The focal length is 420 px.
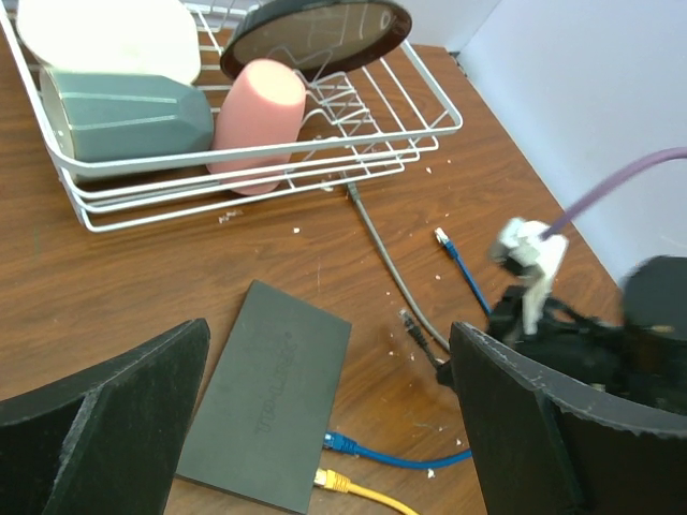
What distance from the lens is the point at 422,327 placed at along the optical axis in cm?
45.7

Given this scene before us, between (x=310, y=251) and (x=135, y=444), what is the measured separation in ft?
1.13

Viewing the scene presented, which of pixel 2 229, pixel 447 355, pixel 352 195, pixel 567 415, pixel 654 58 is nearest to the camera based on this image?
pixel 567 415

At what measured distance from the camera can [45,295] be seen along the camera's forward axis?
0.30m

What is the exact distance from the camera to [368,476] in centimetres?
35.2

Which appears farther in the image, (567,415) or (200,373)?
(200,373)

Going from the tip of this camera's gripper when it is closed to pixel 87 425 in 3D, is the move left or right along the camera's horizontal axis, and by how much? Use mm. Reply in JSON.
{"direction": "left", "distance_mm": 42}

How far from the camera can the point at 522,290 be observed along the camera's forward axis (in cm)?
32.4

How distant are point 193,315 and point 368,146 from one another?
0.33 metres

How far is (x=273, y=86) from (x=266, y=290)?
0.17 m

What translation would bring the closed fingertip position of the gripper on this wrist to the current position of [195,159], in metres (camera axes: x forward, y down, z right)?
(0.140, -0.095, -0.099)

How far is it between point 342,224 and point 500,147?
0.41 metres

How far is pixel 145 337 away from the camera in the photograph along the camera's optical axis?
323 millimetres

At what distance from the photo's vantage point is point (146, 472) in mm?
103

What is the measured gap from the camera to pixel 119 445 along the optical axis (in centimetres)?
9.0

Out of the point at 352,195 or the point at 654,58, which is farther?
the point at 654,58

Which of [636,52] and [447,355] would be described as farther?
[636,52]

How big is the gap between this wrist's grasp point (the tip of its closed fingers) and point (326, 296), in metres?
0.27

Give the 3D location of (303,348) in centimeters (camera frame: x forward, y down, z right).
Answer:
(35.4, 7.4, -4.0)

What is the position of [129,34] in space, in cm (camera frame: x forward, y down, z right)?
(40.9, -22.3, -21.8)

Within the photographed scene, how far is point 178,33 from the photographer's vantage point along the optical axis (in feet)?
1.36

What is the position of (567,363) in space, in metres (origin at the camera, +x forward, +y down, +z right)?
(0.292, 0.072, 0.153)

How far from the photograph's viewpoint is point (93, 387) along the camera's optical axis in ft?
0.28

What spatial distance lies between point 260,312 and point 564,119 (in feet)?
2.27

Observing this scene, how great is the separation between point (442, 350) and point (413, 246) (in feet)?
0.43

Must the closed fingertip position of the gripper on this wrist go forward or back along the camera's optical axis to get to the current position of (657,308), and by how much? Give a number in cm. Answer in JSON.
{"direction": "forward", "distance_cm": 7.9}

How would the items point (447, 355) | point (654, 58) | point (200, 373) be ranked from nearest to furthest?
point (200, 373) → point (447, 355) → point (654, 58)
